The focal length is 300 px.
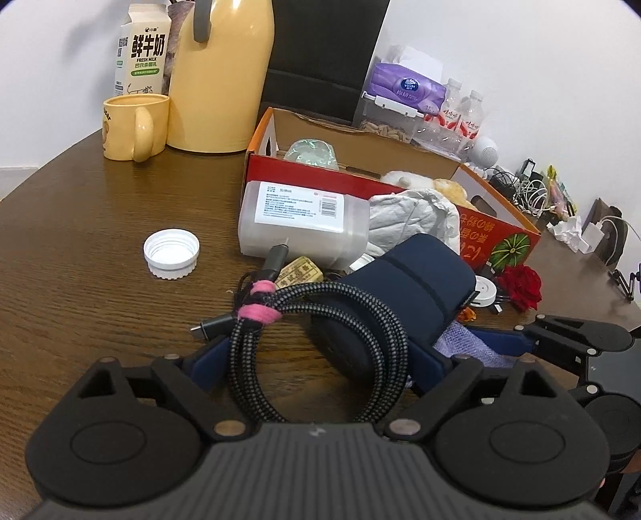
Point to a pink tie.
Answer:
(256, 308)

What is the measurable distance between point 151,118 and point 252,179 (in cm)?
18.4

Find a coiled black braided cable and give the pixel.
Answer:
[384, 320]

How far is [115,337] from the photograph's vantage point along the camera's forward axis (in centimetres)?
14.1

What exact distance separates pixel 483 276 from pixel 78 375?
13.48 inches

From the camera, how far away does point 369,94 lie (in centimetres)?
46.5

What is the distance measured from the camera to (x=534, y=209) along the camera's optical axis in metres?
0.664

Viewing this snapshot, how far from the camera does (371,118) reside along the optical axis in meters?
0.486

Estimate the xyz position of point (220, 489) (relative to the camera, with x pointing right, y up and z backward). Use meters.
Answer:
(-0.017, -0.039, -0.040)

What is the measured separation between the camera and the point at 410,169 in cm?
45.3

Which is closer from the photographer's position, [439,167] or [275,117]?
[275,117]

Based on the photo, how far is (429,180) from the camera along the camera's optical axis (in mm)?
349

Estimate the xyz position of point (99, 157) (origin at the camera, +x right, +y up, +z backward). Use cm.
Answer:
(-29.6, 14.9, -30.5)

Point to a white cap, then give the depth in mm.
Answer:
(172,253), 184 mm

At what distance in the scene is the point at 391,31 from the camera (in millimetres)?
469

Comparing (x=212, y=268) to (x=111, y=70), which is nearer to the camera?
(x=212, y=268)

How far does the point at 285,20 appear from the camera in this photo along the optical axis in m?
0.374

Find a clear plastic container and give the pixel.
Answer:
[301, 220]

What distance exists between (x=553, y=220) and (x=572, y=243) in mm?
121

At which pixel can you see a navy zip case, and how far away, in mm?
(416, 280), 190 mm

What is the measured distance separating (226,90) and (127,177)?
0.166 m

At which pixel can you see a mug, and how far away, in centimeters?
(134, 126), 28.1 centimeters

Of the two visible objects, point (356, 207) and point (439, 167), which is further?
point (439, 167)
